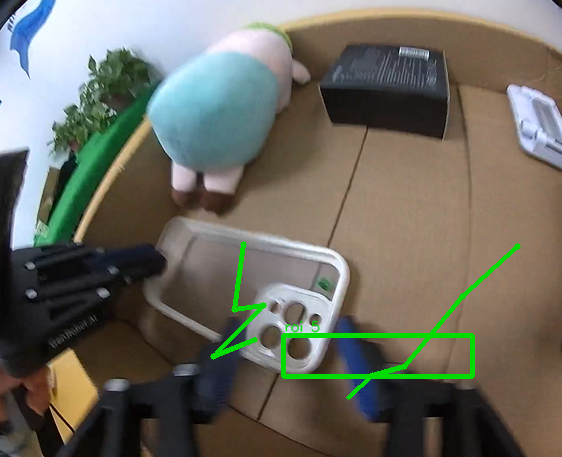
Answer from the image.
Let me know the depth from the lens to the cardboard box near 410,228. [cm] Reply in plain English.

13.4 cm or so.

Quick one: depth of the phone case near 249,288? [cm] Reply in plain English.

Looks like 16.1 cm.

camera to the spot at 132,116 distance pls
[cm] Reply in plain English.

It's about 84.4 cm away.

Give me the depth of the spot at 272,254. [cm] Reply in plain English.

It's about 16.6 cm away.

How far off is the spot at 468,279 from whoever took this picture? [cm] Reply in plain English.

Estimated at 10.4 cm.

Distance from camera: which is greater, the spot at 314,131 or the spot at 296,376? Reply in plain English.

The spot at 314,131, I'd say.

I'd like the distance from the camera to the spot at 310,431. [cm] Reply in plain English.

Around 10.1 cm.

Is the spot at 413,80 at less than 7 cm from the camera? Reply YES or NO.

NO

